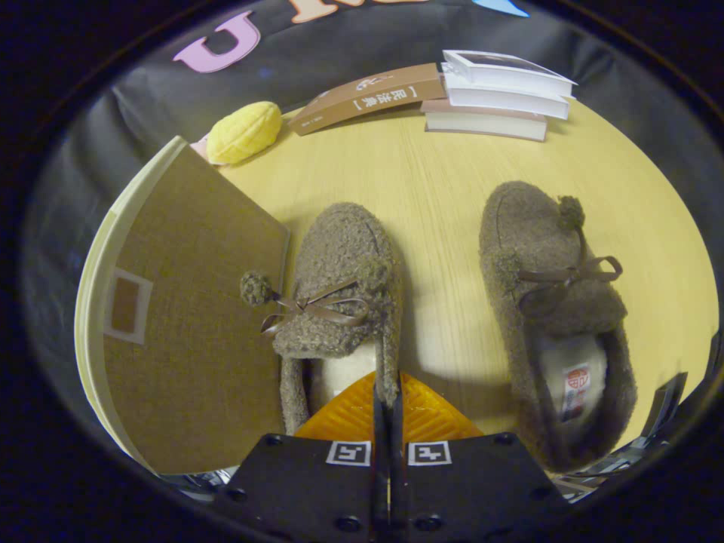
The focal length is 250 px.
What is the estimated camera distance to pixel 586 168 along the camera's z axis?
0.19 m

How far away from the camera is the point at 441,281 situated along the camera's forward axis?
0.20 metres

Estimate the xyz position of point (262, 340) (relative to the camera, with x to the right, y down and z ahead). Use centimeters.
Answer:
(-9.0, 6.8, 19.9)

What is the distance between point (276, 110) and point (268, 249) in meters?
0.39

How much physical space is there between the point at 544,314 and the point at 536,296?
0.01 meters

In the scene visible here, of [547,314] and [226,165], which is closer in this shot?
[547,314]

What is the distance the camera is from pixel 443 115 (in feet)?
0.83

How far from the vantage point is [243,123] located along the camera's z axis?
0.34 m

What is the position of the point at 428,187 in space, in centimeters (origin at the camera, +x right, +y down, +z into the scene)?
(6.8, -10.2, 24.0)

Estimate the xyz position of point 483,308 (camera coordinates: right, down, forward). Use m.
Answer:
(0.094, 0.032, 0.174)

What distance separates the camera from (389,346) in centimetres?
12.7

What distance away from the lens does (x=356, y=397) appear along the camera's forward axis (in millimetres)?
109

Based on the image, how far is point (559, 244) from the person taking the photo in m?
0.11

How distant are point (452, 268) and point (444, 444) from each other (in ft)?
0.53

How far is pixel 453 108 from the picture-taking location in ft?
0.80

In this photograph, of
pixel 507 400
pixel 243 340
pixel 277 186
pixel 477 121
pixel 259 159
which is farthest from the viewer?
pixel 259 159

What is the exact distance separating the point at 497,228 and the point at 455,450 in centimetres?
13.5

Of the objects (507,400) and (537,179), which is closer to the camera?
(507,400)

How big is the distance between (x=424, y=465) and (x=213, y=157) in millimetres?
566

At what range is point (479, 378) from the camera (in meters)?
0.15

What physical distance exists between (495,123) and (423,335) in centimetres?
31.3

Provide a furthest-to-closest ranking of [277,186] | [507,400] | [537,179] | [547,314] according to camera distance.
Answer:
1. [277,186]
2. [537,179]
3. [507,400]
4. [547,314]

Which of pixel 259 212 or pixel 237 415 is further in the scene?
pixel 259 212
